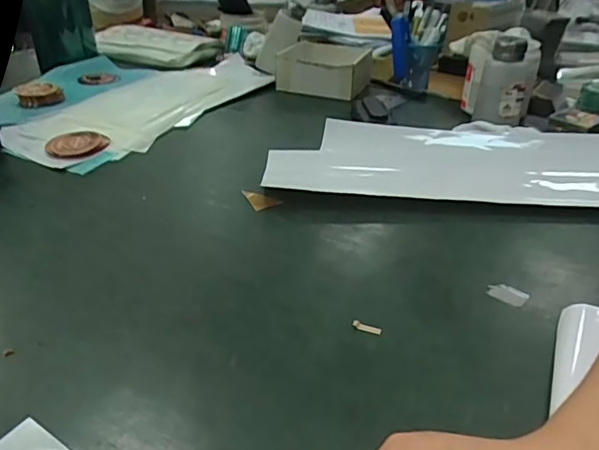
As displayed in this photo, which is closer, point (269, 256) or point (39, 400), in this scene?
point (39, 400)

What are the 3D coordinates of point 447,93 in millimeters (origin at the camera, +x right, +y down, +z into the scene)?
(254, -225, 874)

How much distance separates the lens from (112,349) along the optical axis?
361 mm

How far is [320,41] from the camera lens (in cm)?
95.3

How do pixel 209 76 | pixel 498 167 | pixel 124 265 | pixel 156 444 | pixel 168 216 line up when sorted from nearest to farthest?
pixel 156 444 < pixel 124 265 < pixel 168 216 < pixel 498 167 < pixel 209 76

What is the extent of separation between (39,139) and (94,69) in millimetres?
313

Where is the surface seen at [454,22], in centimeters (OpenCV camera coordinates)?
(26.0, -34.0, 85.5)

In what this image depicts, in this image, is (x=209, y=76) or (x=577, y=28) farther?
(x=577, y=28)

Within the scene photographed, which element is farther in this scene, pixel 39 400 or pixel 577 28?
pixel 577 28

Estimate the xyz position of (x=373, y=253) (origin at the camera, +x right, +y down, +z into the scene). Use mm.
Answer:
(66, 25, 455)

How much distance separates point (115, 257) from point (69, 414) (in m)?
0.169

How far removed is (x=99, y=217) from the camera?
1.691 ft

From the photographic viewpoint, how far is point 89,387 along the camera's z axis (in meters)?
0.332

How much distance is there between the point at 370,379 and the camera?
1.137 ft

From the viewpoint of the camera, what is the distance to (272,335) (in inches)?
14.86

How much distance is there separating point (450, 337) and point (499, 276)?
3.71 inches

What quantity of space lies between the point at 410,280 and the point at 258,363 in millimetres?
155

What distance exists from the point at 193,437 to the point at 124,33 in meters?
0.937

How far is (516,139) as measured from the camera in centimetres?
63.8

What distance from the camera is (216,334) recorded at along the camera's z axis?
369mm

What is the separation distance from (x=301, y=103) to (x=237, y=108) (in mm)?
108

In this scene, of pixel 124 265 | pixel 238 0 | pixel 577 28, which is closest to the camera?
pixel 124 265

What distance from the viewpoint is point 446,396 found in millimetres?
333
